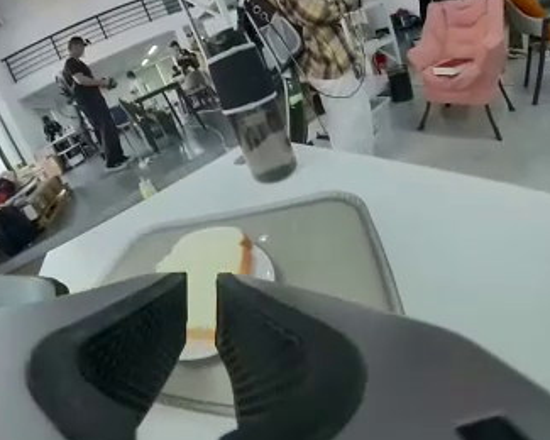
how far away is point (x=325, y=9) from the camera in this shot Point (x=325, y=9) lies at roughly 78.9 centimetres from the camera.
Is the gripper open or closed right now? The gripper looks nearly closed, with just a narrow gap between its fingers.
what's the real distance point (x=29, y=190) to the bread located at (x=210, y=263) Measured in 3D, the distance from point (x=29, y=190) to the bread located at (x=210, y=263) is 291.9 centimetres.
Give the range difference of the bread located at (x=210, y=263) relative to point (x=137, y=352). The bread located at (x=210, y=263) is farther from the camera than point (x=137, y=352) by 19.3 centimetres.
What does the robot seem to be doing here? It seems to be picking up or placing a slice of bread at a plate on a tray.
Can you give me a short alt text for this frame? Wrist-camera view of a dark two-finger gripper over a tray on a white table, with people and a pink chair in the background.
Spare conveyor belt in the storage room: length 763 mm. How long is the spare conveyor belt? The spare conveyor belt is 763 mm long.
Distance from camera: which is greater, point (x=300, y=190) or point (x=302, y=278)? Comparing point (x=300, y=190) with point (x=302, y=278), the object at greater depth is point (x=300, y=190).
